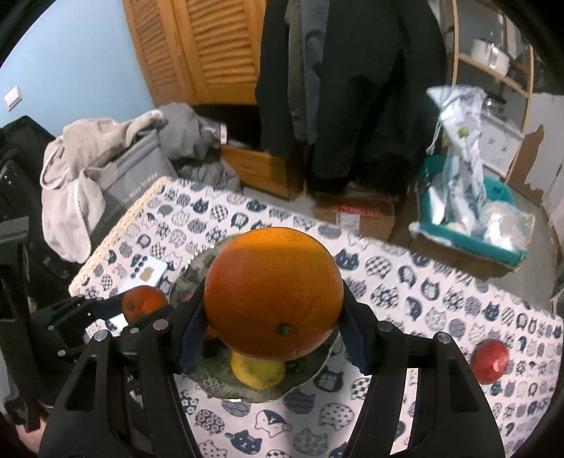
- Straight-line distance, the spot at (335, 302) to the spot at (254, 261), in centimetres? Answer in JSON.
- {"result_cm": 3.7}
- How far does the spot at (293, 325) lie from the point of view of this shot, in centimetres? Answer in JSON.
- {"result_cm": 7.5}
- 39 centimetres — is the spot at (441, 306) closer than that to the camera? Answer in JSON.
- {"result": true}
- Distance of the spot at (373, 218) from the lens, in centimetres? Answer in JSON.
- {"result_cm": 63.0}
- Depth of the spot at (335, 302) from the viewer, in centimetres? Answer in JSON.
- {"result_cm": 8.3}
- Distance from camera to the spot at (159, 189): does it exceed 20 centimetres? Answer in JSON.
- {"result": true}
